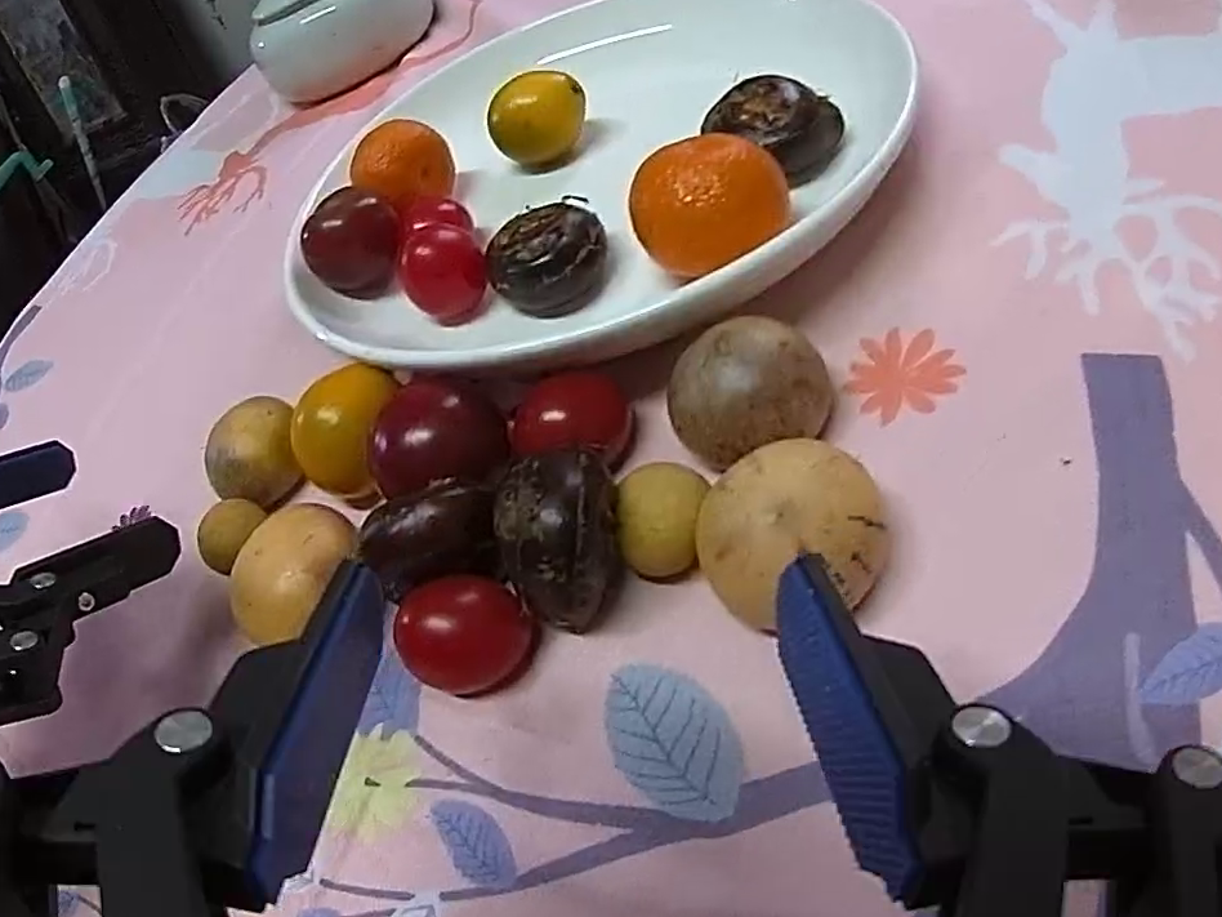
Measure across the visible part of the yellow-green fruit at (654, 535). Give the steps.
Physical size ≈ 2.7 cm
Edges: (647, 577), (669, 463)
Size in pixels = √((669 − 647)² + (577 − 463)²) = 116 px
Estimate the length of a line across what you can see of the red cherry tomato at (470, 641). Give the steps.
Physical size ≈ 3.1 cm
Edges: (417, 588), (509, 680)
Size in pixels = √((509 − 417)² + (680 − 588)²) = 130 px
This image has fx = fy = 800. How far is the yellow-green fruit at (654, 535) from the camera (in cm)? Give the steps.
Distance from the camera = focal length × physical size / size in pixels = 800 × 2.7 / 116 = 18.6 cm
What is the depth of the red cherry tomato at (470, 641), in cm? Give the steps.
Distance from the camera = focal length × physical size / size in pixels = 800 × 3.1 / 130 = 19.1 cm
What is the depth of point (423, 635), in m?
0.177
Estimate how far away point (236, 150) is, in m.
0.522
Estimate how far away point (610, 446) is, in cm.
20.8
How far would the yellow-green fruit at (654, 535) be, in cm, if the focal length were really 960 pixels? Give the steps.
Distance from the camera = focal length × physical size / size in pixels = 960 × 2.7 / 116 = 22.3 cm
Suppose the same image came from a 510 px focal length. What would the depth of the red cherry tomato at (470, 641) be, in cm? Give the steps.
Distance from the camera = focal length × physical size / size in pixels = 510 × 3.1 / 130 = 12.2 cm
